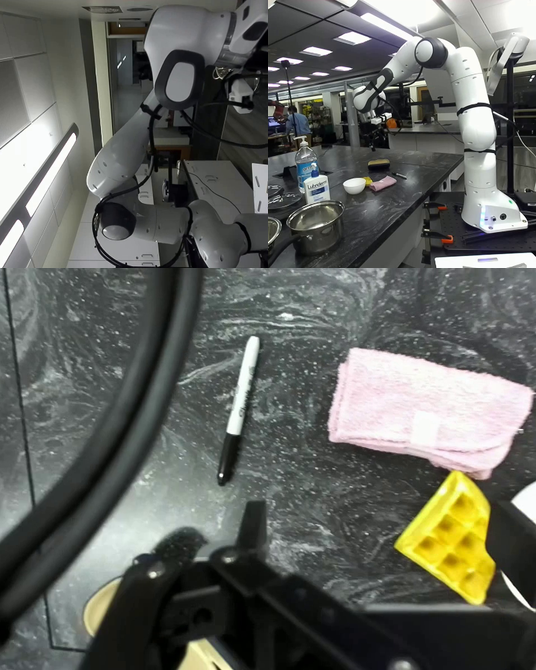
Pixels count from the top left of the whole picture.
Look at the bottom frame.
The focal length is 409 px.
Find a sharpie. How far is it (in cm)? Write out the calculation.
Location: (239, 402)
Opposite edges: (222, 484), (253, 336)
Size in the image = √((253 − 222)² + (484 − 336)²) = 151 px
Real size ≈ 13.6 cm
Distance from the camera = focal length × real size ÷ size in the image = 409 × 13.6 ÷ 151 = 36.8 cm
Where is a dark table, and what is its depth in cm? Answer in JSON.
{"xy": [295, 480], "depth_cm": 37.7}
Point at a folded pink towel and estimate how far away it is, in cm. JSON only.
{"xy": [429, 402], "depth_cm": 32.1}
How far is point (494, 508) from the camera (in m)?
0.154
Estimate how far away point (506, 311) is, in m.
0.320
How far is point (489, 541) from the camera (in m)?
0.157
